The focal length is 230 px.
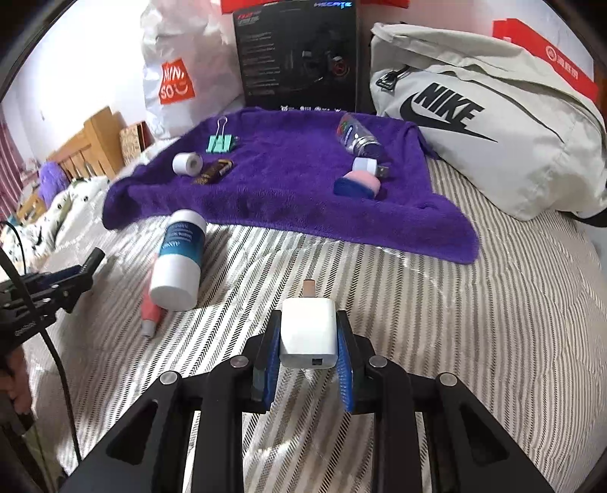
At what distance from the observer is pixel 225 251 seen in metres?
0.182

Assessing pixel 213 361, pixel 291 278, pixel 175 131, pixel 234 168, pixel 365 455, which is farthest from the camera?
pixel 175 131

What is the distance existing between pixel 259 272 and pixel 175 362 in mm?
89

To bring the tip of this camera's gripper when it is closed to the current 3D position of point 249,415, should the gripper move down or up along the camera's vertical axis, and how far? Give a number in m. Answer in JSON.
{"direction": "down", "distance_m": 0.051}

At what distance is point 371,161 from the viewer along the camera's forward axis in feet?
0.676

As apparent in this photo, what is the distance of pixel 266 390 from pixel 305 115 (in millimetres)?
332

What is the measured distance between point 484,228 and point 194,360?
27.2cm

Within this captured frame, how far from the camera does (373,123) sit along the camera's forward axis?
10.61 inches

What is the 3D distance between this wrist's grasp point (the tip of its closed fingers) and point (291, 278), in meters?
0.042

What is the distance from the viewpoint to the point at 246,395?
65 mm

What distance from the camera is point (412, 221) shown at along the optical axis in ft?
0.475

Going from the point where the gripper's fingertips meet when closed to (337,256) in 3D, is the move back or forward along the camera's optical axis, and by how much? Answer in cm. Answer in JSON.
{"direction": "forward", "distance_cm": 4.2}

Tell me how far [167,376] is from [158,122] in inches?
19.82

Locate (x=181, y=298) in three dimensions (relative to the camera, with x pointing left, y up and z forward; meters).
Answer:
(0.085, -0.027, 0.139)

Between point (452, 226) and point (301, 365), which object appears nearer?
point (301, 365)

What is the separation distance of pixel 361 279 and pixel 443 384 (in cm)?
10.2

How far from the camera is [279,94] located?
1.103ft

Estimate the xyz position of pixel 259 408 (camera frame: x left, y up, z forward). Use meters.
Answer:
(0.016, -0.048, 0.063)

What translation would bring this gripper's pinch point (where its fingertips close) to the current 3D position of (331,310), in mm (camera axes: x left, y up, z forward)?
(-9, 12, -24)

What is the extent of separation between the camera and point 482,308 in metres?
0.134

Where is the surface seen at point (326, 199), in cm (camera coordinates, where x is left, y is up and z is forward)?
(-1.2, 4.0, 15.6)

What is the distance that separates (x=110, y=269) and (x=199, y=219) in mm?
127

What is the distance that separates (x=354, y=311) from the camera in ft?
0.472

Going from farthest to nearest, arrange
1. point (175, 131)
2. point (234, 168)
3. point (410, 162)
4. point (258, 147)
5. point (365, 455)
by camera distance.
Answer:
point (175, 131) → point (258, 147) → point (234, 168) → point (410, 162) → point (365, 455)

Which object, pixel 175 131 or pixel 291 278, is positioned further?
pixel 175 131

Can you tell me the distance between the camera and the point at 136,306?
15.2 centimetres

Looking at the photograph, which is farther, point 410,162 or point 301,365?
point 410,162
